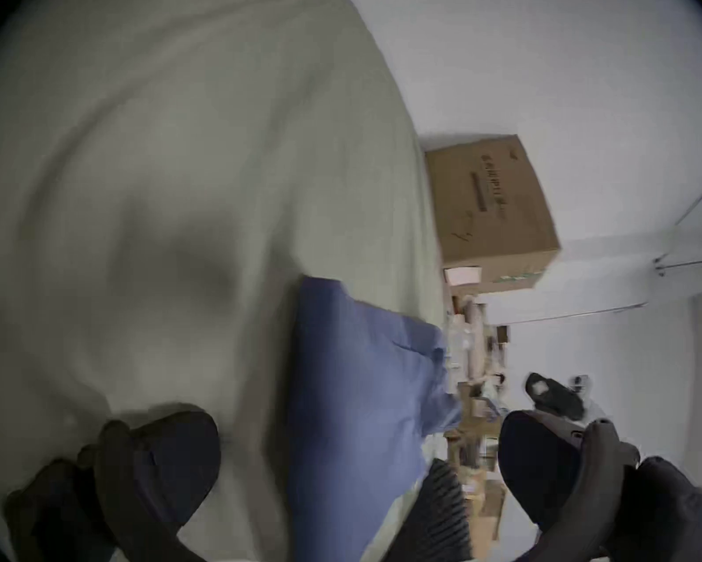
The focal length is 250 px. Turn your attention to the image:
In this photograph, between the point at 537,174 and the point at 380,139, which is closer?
the point at 380,139

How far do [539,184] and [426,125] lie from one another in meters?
0.55

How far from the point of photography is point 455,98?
30.92 inches

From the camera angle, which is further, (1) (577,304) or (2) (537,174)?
(1) (577,304)

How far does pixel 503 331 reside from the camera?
2.73 m

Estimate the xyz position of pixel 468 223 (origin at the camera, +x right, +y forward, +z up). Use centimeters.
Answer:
(46.8, 91.9, 23.4)

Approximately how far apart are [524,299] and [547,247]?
2605mm

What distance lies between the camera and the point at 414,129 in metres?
0.90

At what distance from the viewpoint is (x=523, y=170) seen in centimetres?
86.4

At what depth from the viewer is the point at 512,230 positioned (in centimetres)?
82.8

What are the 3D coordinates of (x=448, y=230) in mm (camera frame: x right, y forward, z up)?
(391, 948, 205)

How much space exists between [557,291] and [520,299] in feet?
1.95

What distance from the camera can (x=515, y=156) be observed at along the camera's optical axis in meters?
0.90

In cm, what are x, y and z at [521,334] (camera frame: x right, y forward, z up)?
(232.3, 283.8, -69.3)

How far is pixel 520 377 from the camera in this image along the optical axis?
2.69 meters

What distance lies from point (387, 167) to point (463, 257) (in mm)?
686

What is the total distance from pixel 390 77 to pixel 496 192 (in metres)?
0.62

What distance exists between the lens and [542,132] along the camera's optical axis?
2.715 feet

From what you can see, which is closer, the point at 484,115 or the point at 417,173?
the point at 417,173

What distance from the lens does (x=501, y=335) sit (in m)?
2.72

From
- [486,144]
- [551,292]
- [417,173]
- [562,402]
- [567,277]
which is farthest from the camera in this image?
[551,292]

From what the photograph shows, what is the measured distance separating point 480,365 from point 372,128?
1.45 m

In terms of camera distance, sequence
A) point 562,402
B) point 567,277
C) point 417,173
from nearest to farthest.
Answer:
point 562,402 < point 417,173 < point 567,277
